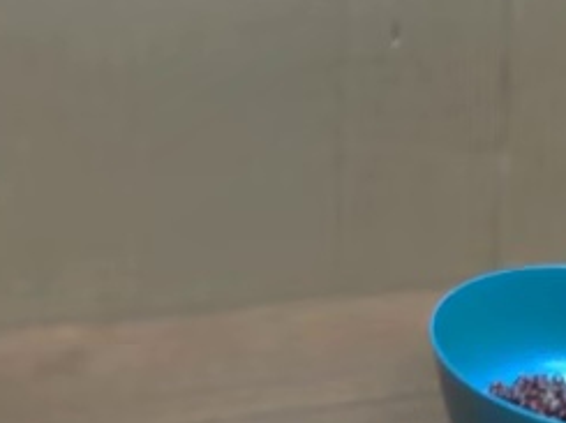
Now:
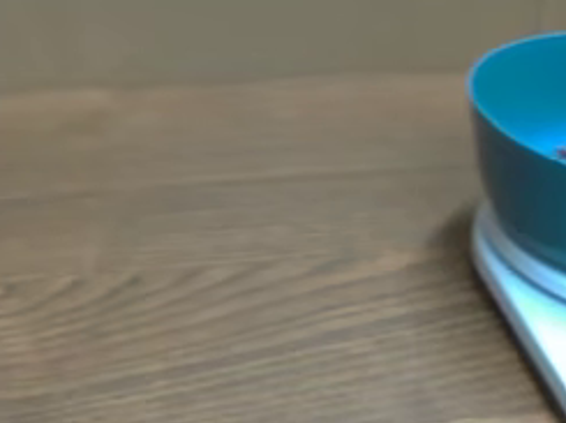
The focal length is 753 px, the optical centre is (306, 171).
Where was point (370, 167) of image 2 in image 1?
[347, 398]
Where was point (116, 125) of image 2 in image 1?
[100, 365]
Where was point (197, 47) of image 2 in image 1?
[177, 281]
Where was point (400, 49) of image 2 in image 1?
[370, 273]
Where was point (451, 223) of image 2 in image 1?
out of view
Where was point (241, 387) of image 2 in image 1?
out of view
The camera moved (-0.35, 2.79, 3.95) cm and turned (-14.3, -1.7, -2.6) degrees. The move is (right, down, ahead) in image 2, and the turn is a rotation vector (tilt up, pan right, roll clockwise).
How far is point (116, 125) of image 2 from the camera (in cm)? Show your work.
In image 1: (100, 365)
Lens distortion: small
With the camera's turn undone = (100, 365) rotated by (14.3, 1.7, 2.6) degrees = (126, 164)
Disparity in y = 164 − 125 = 39 px
Pixels from centre = 164 − 171 = -7 px
Depth = (focal length × move down − pixels from centre × move ahead) ÷ disparity = (753 × 2.79 − (-7) × 3.95) ÷ 39 = (2100.87 − (-27.65)) ÷ 39 = 2128.52 ÷ 39 = 54.6 cm
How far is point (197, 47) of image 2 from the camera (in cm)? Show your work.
In image 1: (177, 281)
Lens distortion: small
With the camera's turn undone = (177, 281) rotated by (14.3, 1.7, 2.6) degrees = (200, 87)
Disparity in y = 87 − 47 = 40 px
Pixels from centre = 87 − 171 = -84 px
Depth = (focal length × move down − pixels from centre × move ahead) ÷ disparity = (753 × 2.79 − (-84) × 3.95) ÷ 40 = (2100.87 − (-331.8)) ÷ 40 = 2432.67 ÷ 40 = 60.8 cm
